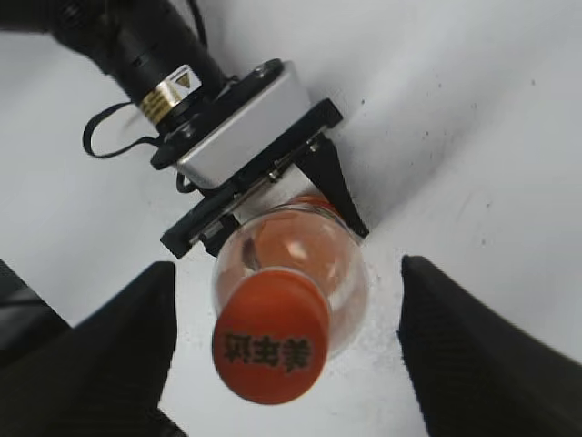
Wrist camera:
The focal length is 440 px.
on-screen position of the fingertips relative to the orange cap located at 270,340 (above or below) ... above
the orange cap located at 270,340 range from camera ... 10.2 cm
